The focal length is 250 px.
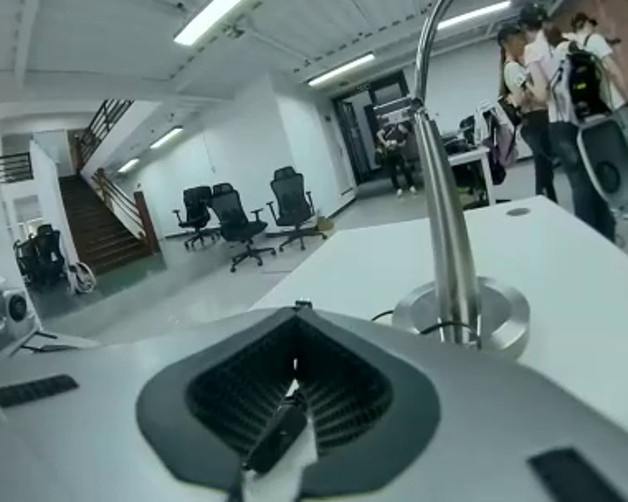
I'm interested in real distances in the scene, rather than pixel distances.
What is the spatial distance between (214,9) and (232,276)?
2797 millimetres

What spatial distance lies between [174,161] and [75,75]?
9.855 feet

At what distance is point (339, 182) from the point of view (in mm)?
4981

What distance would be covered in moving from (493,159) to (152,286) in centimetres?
427.5

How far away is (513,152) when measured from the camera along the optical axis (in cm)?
187.4

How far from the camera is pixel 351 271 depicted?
20.46 inches

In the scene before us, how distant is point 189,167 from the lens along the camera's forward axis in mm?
4603

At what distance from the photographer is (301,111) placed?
3959 millimetres

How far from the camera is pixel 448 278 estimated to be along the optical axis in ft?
0.772

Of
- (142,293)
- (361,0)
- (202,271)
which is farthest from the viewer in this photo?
(202,271)

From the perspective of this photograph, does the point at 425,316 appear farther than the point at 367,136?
No

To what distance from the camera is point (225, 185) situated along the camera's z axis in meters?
3.335

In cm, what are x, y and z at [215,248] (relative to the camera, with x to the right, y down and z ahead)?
(-164.1, 0.0, 403.2)

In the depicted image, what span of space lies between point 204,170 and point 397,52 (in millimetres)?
4376

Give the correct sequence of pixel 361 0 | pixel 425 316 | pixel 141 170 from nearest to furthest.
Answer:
pixel 425 316
pixel 361 0
pixel 141 170

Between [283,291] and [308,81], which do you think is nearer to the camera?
[283,291]

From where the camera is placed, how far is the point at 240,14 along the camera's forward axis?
1.800 meters

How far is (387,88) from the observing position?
4.420 meters

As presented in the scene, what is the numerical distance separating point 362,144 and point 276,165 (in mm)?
2404

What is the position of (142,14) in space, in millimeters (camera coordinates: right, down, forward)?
(-1583, -2084, 1299)

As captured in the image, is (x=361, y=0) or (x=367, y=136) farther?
(x=367, y=136)

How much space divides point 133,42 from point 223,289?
2.931 m

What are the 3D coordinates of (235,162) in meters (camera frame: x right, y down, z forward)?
(-1.431, -1.572, 4.165)
